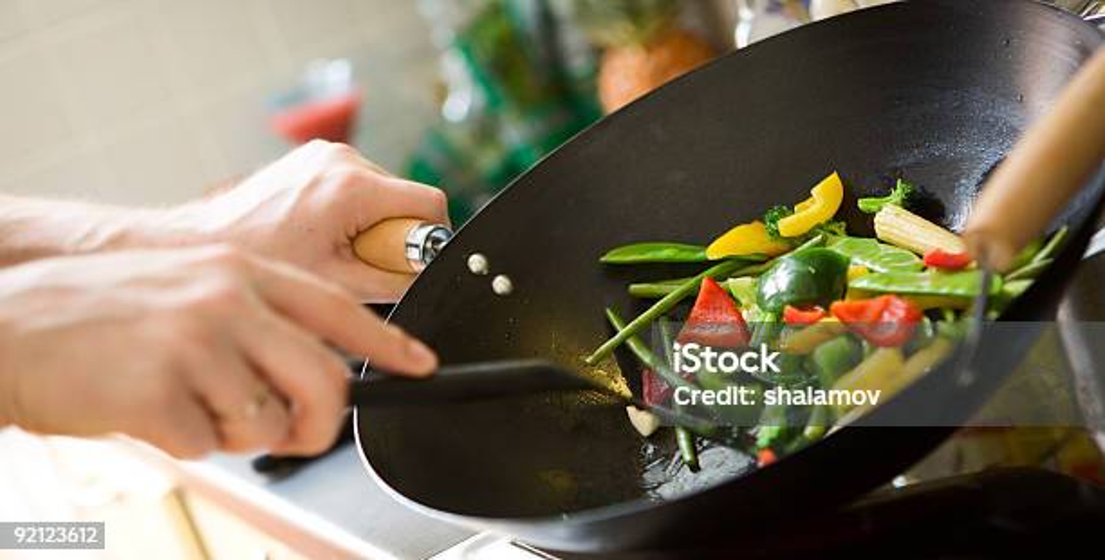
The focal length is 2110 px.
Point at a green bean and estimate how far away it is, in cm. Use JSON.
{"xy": [683, 293], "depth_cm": 102.0}
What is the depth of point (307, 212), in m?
1.102
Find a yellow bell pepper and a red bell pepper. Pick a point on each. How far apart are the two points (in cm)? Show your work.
Yellow bell pepper: pixel (746, 242), depth ≈ 102.2 cm
Red bell pepper: pixel (880, 318), depth ≈ 91.4 cm
Offset across the image ≈ 5.9 cm
Depth offset = 102.2 − 91.4 = 10.8 cm
Straight-line distance = √(offset across the image² + depth offset²) = √(5.9² + 10.8²) = 12.3 cm
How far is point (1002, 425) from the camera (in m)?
0.923
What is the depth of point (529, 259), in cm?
106.3
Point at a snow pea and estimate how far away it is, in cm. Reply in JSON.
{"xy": [927, 284], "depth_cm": 91.7}
